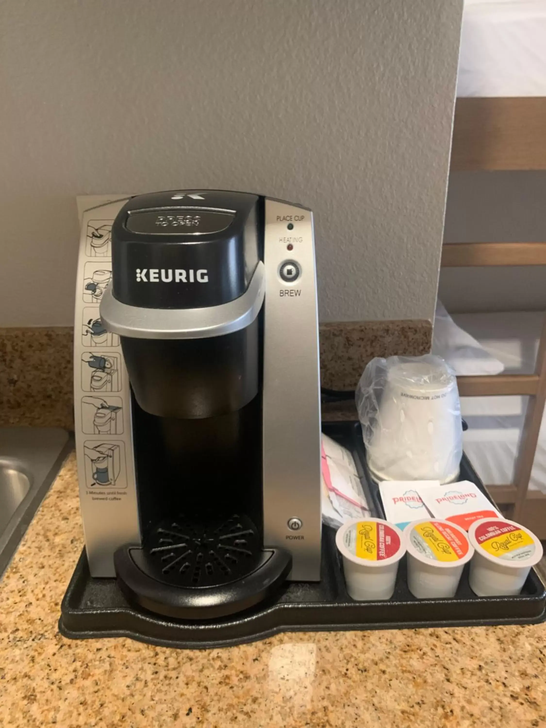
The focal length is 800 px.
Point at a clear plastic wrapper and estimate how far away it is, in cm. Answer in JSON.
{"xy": [410, 418], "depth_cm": 65.7}
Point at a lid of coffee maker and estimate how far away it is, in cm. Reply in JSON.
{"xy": [185, 248], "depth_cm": 46.2}
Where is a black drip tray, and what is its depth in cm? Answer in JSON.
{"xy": [201, 567], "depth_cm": 55.6}
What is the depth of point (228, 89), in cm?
66.3
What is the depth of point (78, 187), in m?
0.70
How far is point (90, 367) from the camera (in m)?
0.55
